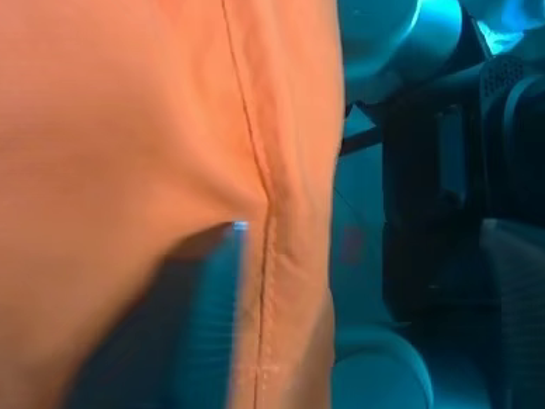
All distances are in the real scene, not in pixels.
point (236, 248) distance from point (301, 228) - 22 millimeters
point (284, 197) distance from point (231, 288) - 29 millimeters
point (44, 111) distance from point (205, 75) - 29 millimeters
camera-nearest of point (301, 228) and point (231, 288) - point (231, 288)
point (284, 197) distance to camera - 109 millimeters
